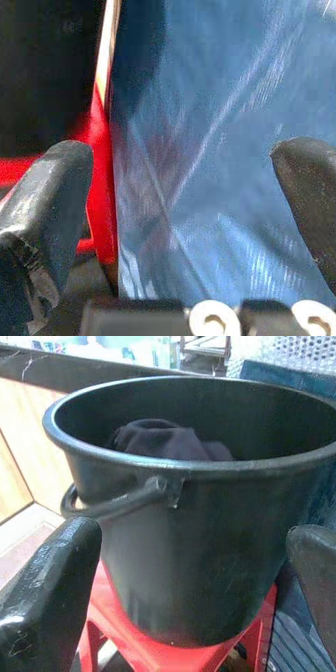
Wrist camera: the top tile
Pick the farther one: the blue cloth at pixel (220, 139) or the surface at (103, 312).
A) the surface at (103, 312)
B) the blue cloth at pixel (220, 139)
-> B)
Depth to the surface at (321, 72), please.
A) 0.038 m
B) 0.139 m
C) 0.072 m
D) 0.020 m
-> B)
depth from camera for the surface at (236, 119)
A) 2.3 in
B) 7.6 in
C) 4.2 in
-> B)
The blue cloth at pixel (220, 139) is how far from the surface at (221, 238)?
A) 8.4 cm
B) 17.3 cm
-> A)
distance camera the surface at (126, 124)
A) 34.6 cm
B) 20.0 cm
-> A)
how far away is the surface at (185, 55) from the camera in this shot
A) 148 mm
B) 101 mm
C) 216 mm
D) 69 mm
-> C)
